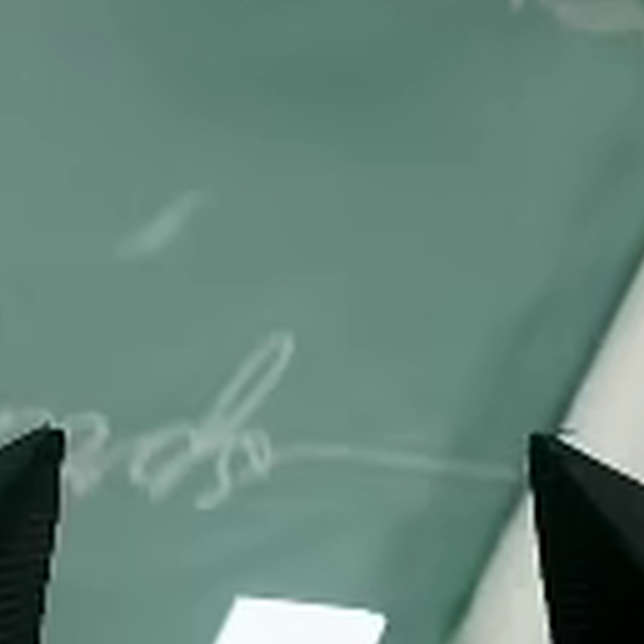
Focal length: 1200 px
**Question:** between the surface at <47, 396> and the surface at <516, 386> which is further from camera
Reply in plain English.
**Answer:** The surface at <516, 386> is the more distant one.

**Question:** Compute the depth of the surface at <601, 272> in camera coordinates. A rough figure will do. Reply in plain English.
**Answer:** 11in, roughly.

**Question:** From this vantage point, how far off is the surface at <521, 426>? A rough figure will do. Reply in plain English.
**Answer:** Roughly 11in from the viewpoint.

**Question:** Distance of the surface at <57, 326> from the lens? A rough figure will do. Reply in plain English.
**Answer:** Looks like 9in.

